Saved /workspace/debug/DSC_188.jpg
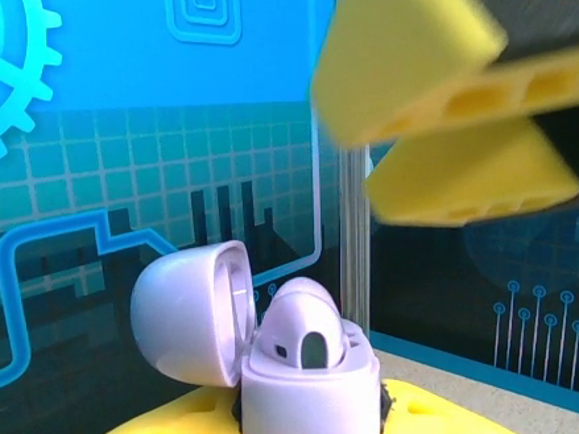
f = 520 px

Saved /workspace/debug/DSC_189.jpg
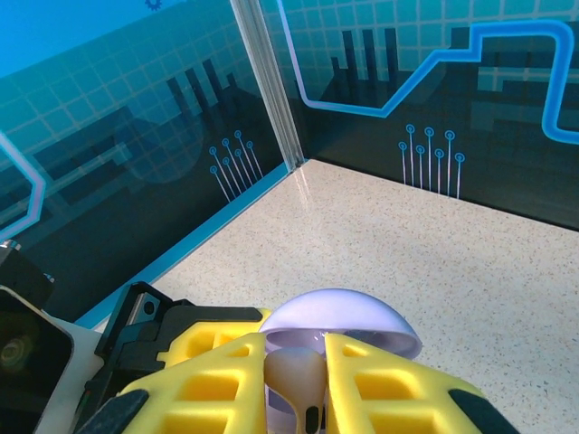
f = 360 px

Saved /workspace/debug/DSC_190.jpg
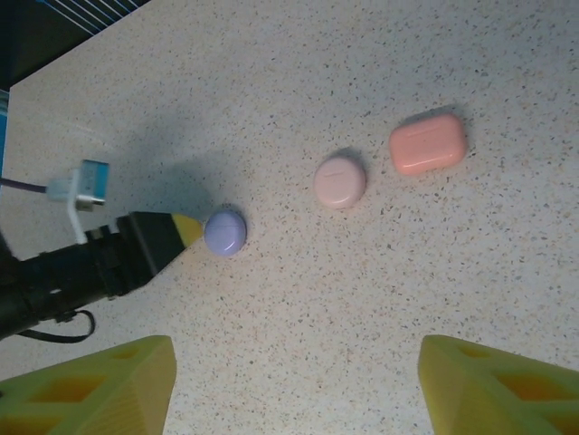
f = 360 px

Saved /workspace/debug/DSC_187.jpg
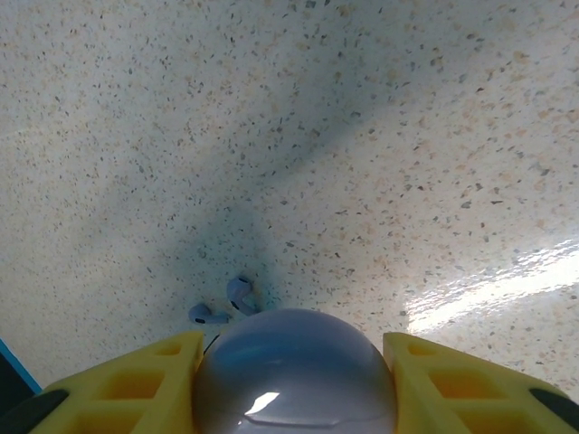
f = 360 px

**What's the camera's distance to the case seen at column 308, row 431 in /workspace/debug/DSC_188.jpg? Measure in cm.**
The case seen at column 308, row 431 in /workspace/debug/DSC_188.jpg sits about 6.5cm away.

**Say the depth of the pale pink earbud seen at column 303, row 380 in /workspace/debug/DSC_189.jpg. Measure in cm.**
Close to 8.4cm.

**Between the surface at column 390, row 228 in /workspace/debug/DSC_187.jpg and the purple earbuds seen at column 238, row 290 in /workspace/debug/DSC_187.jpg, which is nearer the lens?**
The surface at column 390, row 228 in /workspace/debug/DSC_187.jpg is nearer.

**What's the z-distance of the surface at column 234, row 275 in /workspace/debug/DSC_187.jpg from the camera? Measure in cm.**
24.3cm.

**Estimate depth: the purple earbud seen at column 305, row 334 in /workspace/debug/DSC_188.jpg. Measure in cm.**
It's about 7.0cm away.

